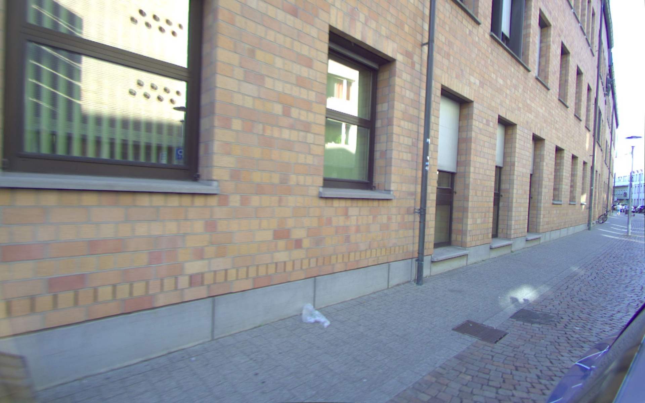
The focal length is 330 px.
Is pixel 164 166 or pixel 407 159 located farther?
pixel 407 159

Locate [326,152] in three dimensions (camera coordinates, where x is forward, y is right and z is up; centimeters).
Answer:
(426, 10, 56)

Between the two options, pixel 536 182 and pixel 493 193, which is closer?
pixel 493 193

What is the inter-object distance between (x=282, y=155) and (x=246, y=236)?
3.20 feet

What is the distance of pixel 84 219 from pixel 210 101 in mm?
1543

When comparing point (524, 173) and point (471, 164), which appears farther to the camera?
point (524, 173)

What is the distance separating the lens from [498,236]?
8567 millimetres

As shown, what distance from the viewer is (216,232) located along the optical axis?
3317 mm

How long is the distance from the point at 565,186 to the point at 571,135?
2150mm

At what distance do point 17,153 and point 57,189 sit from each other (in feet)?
1.58

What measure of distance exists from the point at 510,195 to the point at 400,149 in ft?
19.3

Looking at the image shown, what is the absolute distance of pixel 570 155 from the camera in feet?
45.1

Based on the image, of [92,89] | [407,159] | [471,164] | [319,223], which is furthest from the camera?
[471,164]

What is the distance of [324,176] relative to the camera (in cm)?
426

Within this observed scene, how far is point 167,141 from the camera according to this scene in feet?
11.1

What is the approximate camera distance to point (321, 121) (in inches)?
166

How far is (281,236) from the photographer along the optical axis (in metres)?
3.85

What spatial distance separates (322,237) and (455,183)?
4.56 meters

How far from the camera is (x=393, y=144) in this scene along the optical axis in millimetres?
5339

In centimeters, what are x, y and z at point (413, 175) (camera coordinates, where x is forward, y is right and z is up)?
(573, 164, 37)

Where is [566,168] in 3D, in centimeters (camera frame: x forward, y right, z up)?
(1347, 1002, 112)

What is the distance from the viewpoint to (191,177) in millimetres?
3477

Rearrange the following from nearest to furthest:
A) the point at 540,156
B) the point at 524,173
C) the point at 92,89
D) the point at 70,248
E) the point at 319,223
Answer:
the point at 70,248 < the point at 92,89 < the point at 319,223 < the point at 524,173 < the point at 540,156
